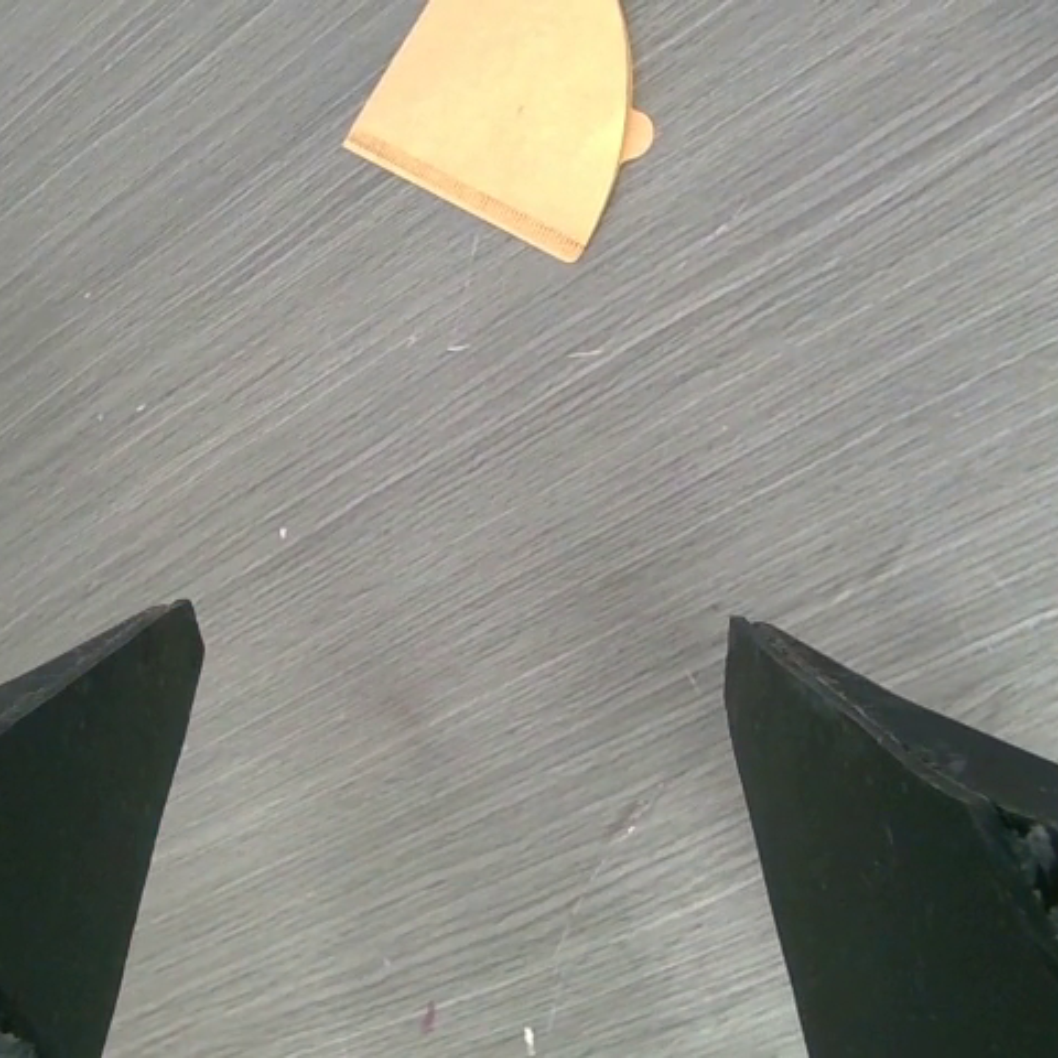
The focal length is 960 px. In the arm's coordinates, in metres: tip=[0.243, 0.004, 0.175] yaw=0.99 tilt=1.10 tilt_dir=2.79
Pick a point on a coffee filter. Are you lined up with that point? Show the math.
Coffee filter: pixel (508, 115)
Going straight down, the gripper lands at: (678, 669)
Offset right in the picture: about -0.056 m
Offset up in the picture: about 0.201 m
Picture right, in the arm's axes = (cos(yaw), sin(yaw)) = (cos(0.99), sin(0.99)) = (0.549, 0.836)
Picture up, in the arm's axes = (-sin(yaw), cos(yaw)) = (-0.836, 0.549)
Move = offset right * picture right + offset up * picture up = -0.056 * (0.549, 0.836) + 0.201 * (-0.836, 0.549) = (-0.199, 0.064) m
Goal = tip + move = (0.243, 0.004) + (-0.199, 0.064) = (0.044, 0.068) m
Length of the move = sqrt((-0.199)^2 + 0.064^2) = 0.209 m
Lined up (within 0.02 m)? 0.209 >= 0.02, so no
